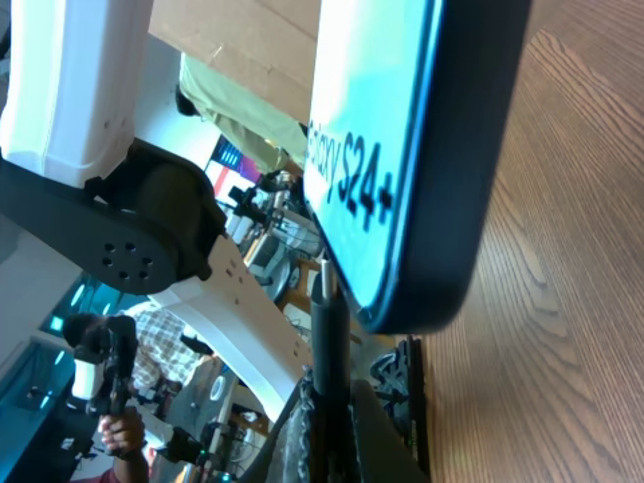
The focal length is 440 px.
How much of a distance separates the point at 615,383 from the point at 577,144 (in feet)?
0.913

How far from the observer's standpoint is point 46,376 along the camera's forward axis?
4.515 meters

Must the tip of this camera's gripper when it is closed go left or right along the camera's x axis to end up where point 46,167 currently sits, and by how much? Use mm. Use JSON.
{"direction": "left", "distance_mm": 190}

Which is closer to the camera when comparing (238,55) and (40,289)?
(238,55)

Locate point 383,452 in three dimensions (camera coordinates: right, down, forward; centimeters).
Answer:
(0.9, 3.1, 6.3)

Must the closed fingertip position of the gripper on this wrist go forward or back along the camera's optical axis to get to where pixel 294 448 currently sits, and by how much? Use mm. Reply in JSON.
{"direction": "back", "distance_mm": 31}

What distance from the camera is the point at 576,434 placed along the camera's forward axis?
326mm

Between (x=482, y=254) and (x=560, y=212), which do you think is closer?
(x=560, y=212)

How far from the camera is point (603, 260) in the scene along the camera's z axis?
37.6 cm

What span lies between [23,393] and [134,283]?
5.080 metres

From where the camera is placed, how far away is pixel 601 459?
0.300 metres

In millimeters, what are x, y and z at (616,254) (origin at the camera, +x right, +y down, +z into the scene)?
(259, 11, 366)

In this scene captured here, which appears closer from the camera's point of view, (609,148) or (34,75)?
(34,75)

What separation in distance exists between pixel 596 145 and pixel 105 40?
0.462 metres

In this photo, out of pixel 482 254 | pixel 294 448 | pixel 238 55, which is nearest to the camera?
pixel 294 448

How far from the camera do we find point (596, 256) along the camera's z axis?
38.4cm

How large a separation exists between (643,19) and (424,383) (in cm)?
49.4

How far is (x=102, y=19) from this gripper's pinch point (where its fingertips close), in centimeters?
26.9

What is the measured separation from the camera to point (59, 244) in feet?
1.075

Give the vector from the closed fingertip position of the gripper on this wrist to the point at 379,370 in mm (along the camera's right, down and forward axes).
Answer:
(73, 142, 496)

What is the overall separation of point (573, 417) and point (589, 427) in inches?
0.59

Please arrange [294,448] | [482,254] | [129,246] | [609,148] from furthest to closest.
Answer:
[482,254]
[609,148]
[129,246]
[294,448]

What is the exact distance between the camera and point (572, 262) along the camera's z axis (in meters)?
0.407

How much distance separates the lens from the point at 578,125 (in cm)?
48.8

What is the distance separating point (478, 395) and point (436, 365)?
8.6cm

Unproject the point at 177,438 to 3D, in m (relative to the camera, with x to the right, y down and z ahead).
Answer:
(-0.478, 0.655, 1.475)

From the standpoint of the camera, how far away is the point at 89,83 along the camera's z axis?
275 millimetres
